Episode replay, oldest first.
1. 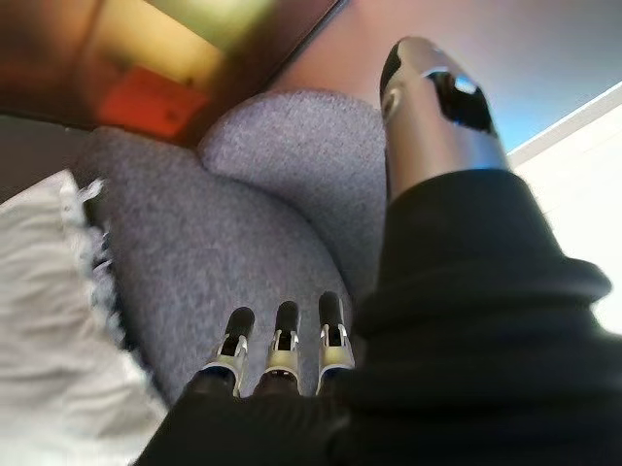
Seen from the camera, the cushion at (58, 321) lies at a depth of 31.4 centimetres.
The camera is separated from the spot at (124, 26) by 68.5 centimetres.
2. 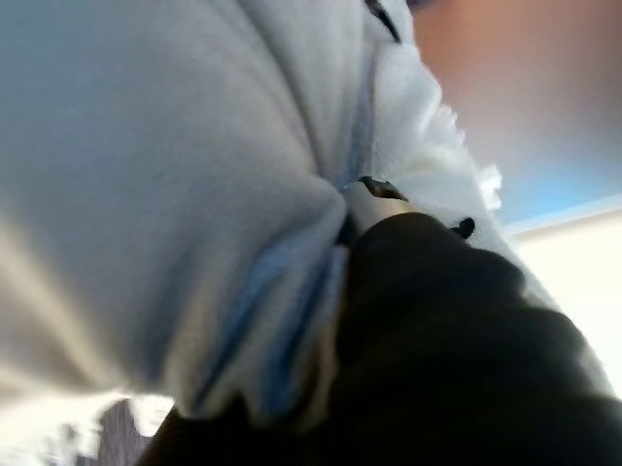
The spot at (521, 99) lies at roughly 73.9 centimetres from the camera.
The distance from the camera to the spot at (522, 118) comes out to 74.4 centimetres.
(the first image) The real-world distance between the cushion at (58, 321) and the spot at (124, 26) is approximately 70.1 centimetres.
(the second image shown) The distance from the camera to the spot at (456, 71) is 79.5 centimetres.
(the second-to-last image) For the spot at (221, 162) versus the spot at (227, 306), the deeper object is the spot at (221, 162).
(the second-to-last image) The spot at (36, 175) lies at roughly 67.2 centimetres from the camera.
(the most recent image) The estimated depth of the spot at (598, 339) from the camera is 112.9 centimetres.
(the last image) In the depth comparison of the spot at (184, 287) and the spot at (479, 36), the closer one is the spot at (184, 287).
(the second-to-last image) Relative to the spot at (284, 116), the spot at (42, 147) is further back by 16.1 centimetres.
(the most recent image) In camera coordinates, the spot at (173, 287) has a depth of 6.9 centimetres.
